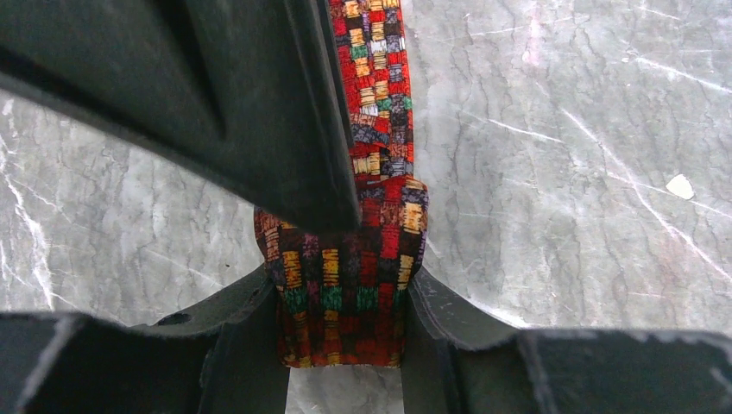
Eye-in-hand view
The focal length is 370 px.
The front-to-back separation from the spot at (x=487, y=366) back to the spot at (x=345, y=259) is 6.6 centimetres.
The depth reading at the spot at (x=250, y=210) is 16.6 centimetres.
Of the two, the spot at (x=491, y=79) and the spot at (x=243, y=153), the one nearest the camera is the spot at (x=243, y=153).
